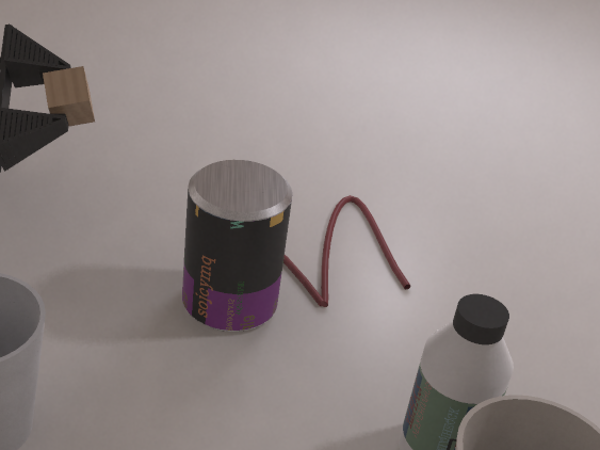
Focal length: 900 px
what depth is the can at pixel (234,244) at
approx. 0.620 m
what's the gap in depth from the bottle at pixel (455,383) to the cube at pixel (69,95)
approx. 0.175 m
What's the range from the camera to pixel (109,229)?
approx. 0.755 m
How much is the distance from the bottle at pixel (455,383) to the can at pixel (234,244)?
approx. 0.178 m
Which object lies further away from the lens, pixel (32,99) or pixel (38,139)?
pixel (32,99)
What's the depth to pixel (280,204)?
approx. 0.623 m
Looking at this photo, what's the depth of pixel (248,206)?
approx. 0.615 m
